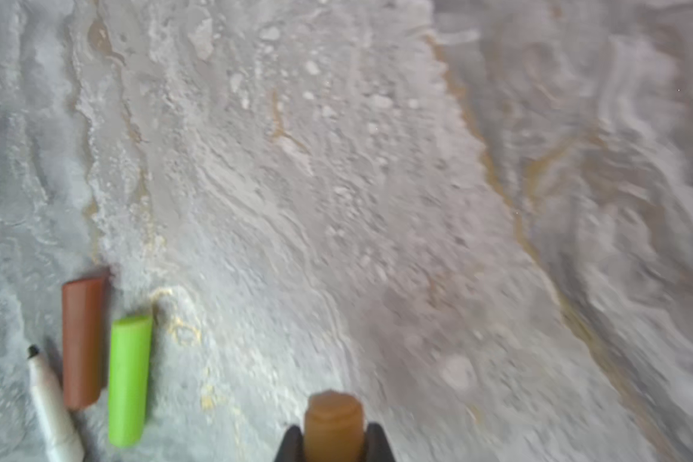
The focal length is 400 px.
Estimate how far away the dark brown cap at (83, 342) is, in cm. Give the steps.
True size: about 4.2 cm
Edge pixels: (83, 278), (83, 407)
Size in pixels = 407 - 278 = 129 px
Distance = focal length * true size / size in pixels = 400 * 4.2 / 129 = 13.0 cm
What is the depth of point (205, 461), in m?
0.142
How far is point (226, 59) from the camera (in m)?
0.123
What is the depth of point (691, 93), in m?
0.110
